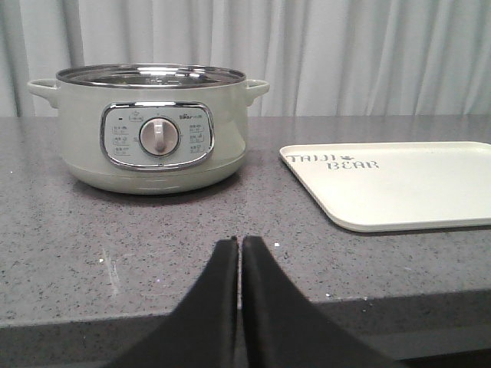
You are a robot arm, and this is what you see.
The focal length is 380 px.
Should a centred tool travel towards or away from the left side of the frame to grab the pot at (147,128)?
Towards
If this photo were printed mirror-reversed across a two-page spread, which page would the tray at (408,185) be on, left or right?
Left
